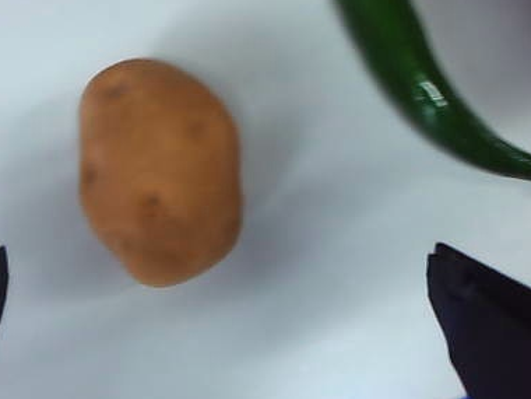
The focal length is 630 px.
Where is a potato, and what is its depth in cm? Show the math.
Position in the image: (159, 168)
Edge pixels: (160, 60), (160, 286)
Apparent span = 286 - 60 = 226 px
Actual span ≈ 8.5 cm
Depth = focal length · actual span / apparent span = 630 · 8.5 / 226 = 23.7 cm
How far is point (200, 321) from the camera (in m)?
0.268
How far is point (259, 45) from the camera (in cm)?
29.0
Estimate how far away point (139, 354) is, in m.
0.267
